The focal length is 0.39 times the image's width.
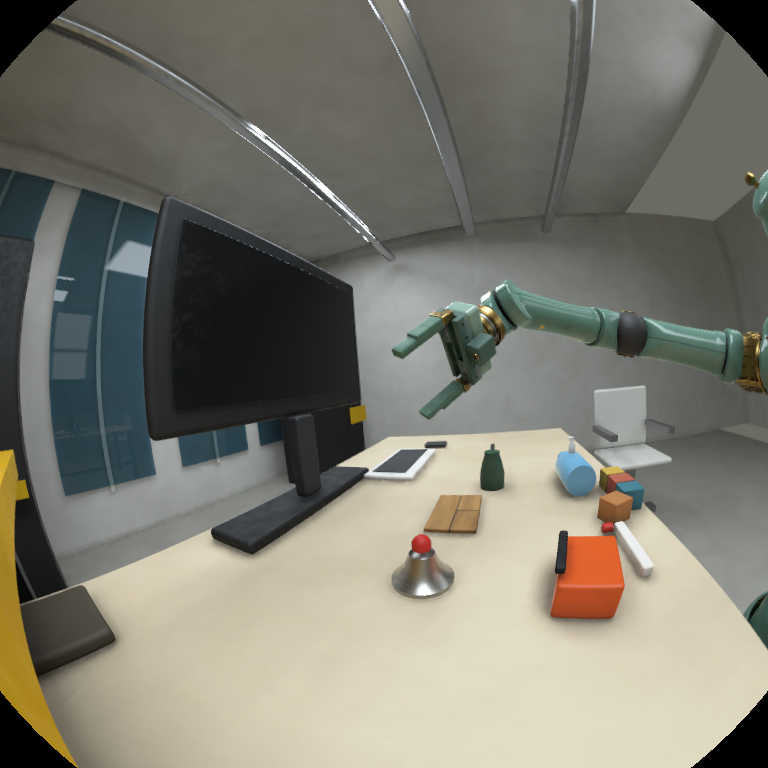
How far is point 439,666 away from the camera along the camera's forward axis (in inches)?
8.55

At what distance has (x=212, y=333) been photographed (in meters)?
0.522

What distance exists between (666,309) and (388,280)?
13.234ft

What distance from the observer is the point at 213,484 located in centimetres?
257.2

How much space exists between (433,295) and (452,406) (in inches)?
58.96

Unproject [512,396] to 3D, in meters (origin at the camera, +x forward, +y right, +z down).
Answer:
(3.494, 1.618, 0.157)

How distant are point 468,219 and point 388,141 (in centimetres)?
136.5

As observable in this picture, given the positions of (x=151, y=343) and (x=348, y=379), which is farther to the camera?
(x=348, y=379)

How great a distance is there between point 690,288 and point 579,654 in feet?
16.217

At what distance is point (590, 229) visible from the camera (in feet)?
9.702

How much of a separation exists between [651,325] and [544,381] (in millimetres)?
3300

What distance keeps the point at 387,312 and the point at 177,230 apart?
3.732 m

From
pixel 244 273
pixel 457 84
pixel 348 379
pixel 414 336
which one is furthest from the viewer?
pixel 457 84

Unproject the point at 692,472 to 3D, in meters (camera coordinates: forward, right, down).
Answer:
(1.588, 2.875, 0.825)

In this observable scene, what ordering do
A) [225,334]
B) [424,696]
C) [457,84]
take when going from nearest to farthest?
[424,696]
[225,334]
[457,84]

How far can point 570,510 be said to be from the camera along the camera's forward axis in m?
0.527

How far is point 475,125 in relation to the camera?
1.749 metres

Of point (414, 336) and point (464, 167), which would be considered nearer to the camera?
point (414, 336)

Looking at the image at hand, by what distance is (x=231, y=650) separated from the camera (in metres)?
0.227

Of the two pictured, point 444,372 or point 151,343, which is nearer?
point 151,343

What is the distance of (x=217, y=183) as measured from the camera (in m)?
2.134

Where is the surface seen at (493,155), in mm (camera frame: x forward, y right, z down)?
(2135, 1060, -2213)

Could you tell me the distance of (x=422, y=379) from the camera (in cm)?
391.6
